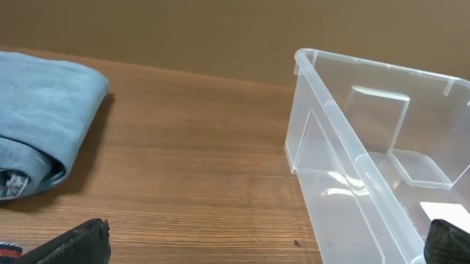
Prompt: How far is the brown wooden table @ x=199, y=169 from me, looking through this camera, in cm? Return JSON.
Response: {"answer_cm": 38.7}

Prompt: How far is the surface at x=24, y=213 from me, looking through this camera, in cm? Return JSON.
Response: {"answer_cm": 30.1}

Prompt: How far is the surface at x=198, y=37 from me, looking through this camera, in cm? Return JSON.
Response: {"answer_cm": 56.5}

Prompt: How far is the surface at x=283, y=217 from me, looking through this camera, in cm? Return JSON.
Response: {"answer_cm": 34.5}

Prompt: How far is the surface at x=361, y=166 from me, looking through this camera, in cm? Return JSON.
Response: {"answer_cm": 21.8}

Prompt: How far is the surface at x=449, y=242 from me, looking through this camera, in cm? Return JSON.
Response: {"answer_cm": 7.9}

